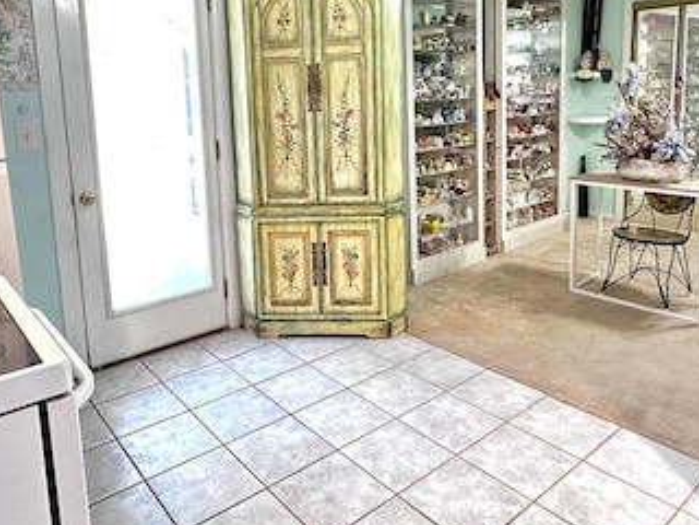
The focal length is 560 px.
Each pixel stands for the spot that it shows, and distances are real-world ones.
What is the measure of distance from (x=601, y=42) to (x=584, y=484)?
4299 mm

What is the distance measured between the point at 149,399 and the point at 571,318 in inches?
89.8

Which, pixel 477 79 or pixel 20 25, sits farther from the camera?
pixel 477 79

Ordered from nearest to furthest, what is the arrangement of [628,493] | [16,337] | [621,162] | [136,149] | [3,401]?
[3,401]
[16,337]
[628,493]
[136,149]
[621,162]

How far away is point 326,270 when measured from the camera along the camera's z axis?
299cm

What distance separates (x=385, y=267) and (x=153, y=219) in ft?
4.02

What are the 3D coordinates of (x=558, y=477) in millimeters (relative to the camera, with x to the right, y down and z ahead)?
(691, 690, 2058)

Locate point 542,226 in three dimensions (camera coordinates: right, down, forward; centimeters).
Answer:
(168, -37, 500)

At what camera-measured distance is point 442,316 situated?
11.1 ft

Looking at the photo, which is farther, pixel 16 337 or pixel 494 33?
pixel 494 33

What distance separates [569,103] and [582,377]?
3.21 m

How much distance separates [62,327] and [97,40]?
1332mm

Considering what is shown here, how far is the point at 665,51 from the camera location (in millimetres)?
5314

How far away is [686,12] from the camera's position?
522cm

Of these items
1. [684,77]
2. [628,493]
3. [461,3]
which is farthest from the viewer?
[684,77]

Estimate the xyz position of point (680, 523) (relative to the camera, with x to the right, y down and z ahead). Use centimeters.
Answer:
(98, 75, 187)

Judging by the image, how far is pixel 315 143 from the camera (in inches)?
110

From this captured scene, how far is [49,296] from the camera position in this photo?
2.53m

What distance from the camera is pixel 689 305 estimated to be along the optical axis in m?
3.46

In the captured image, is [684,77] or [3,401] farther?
[684,77]

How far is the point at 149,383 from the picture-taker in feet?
8.73

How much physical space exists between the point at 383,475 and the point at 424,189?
7.79 feet

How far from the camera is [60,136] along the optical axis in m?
2.38
